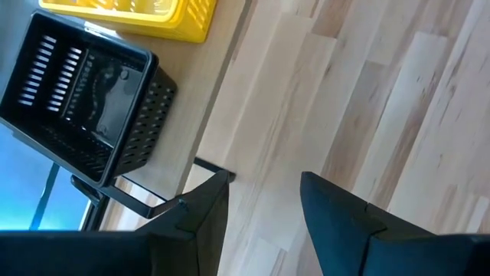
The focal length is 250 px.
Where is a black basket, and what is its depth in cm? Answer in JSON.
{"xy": [90, 91], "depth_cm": 28.3}
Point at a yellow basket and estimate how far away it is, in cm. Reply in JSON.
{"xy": [176, 19], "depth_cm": 18.3}
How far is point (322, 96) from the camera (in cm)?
34.5
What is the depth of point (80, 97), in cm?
28.5
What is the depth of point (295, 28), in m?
0.37
